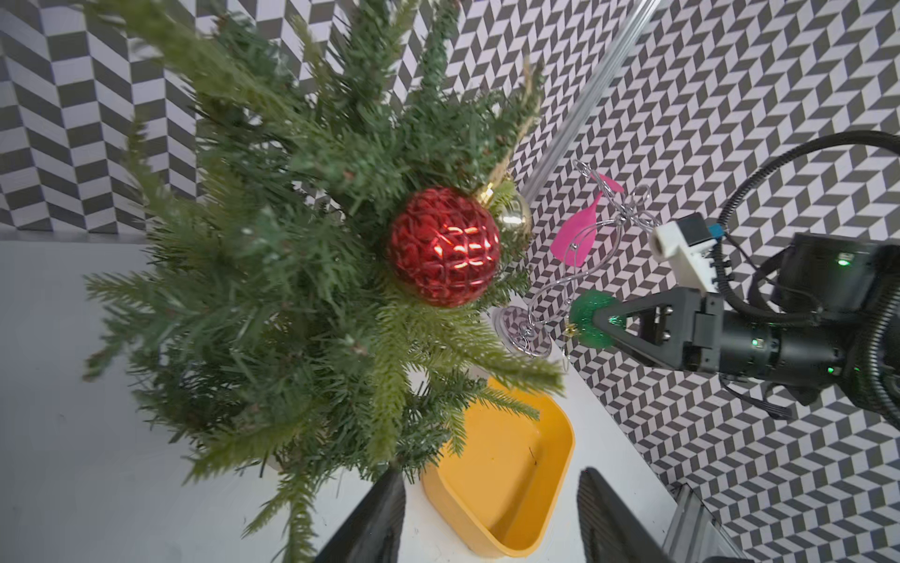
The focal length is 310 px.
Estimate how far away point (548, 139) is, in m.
0.745
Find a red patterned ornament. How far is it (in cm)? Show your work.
Location: (445, 235)
Edges: (401, 213), (490, 281)
Apparent span = √((490 - 401)² + (281 - 213)²) = 112 px
Real span ≈ 5.0 cm
Distance = focal length · real span / apparent span = 310 · 5.0 / 112 = 13.8 cm
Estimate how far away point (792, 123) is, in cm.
51.3
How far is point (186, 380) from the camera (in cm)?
16.7
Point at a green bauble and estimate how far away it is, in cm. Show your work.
Location: (592, 300)
Edges: (590, 346), (595, 290)
Apparent span = √((595 - 590)² + (346 - 290)²) = 56 px
Real span ≈ 5.4 cm
Distance = focal length · real span / apparent span = 310 · 5.4 / 56 = 29.9 cm
